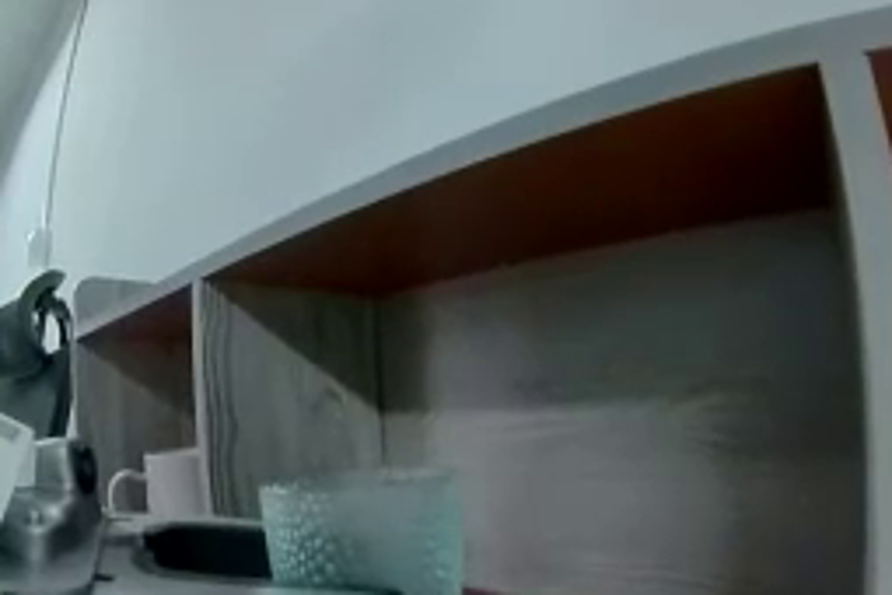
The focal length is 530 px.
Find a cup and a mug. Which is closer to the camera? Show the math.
Cup: at (362, 530), depth ≈ 16.0 cm
Mug: at (169, 484), depth ≈ 36.2 cm
Compare the depths: 16.0 < 36.2
Closer to the camera: cup
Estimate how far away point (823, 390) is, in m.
0.218
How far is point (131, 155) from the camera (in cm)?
74.1
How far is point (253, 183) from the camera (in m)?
0.494
